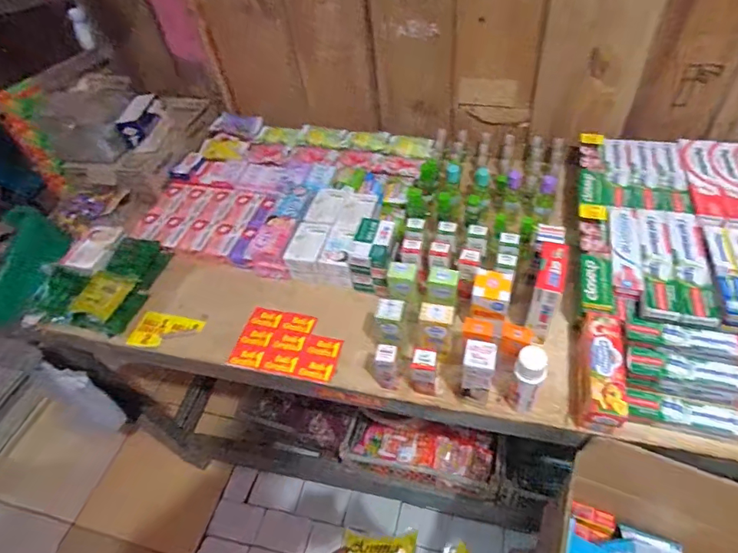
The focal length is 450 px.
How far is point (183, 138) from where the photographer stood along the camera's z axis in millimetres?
1036

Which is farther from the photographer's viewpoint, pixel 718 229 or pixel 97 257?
pixel 97 257

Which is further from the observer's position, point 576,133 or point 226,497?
point 226,497

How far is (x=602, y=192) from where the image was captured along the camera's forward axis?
0.796m

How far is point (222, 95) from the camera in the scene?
1.146m

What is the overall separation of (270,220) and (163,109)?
0.407 metres

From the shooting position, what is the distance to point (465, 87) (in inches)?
38.58

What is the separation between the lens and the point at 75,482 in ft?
4.598

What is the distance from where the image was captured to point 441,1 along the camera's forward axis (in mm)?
877

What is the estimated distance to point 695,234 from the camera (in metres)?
0.723

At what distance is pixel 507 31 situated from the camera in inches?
33.98

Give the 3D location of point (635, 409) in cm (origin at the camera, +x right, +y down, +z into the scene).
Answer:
(36.7, 18.3, 60.5)

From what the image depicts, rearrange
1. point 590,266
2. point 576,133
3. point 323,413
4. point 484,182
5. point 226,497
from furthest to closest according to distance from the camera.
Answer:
point 226,497 > point 323,413 > point 576,133 > point 484,182 > point 590,266

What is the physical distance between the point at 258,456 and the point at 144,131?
937 millimetres

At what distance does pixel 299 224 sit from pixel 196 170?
346 millimetres

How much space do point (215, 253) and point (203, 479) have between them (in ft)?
2.794

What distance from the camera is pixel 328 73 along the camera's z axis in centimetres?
109.0

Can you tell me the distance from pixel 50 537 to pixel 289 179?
1259 mm

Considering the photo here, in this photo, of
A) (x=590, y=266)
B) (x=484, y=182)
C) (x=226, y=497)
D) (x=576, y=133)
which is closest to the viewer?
(x=590, y=266)

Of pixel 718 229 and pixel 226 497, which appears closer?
pixel 718 229

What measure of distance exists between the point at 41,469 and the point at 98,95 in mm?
1142

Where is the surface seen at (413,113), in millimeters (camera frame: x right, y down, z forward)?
(109, -399, 1083)

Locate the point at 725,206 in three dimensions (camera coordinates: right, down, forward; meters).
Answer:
(0.614, -0.121, 0.738)
